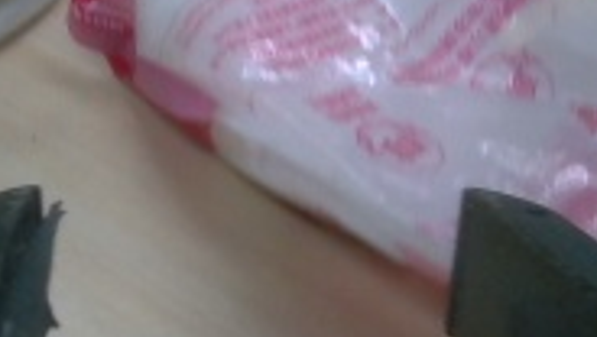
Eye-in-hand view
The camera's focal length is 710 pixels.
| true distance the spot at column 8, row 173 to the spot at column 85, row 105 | 3.7 centimeters |
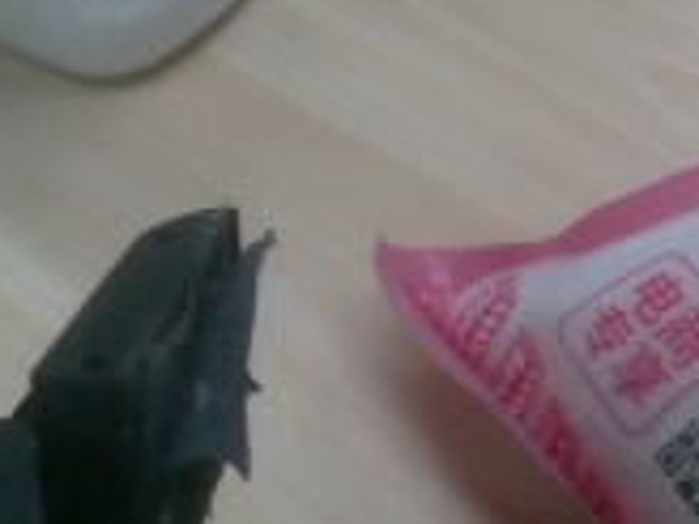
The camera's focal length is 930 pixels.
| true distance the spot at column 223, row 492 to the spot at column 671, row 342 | 8.6 centimeters |
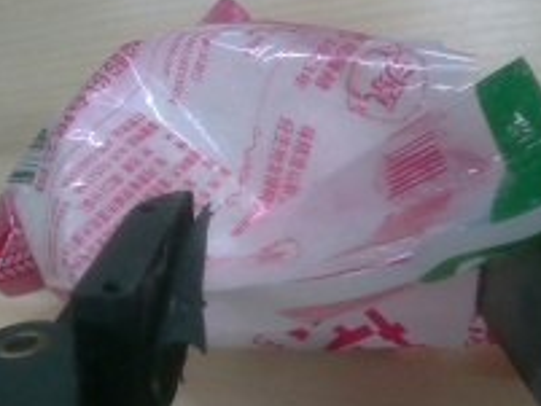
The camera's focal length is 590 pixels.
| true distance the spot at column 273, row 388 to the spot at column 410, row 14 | 16.7 centimeters |
